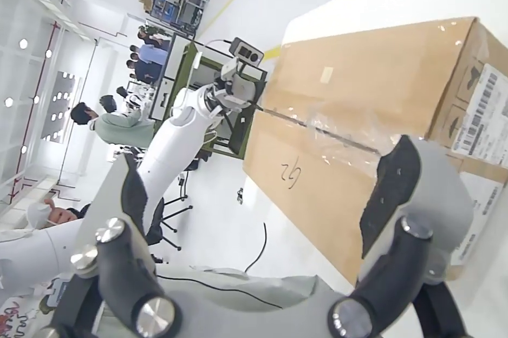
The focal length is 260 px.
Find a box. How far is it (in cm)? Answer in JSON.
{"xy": [337, 98], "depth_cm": 30.8}
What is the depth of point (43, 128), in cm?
539.7
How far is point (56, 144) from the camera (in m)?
5.511
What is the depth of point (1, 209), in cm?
485.8
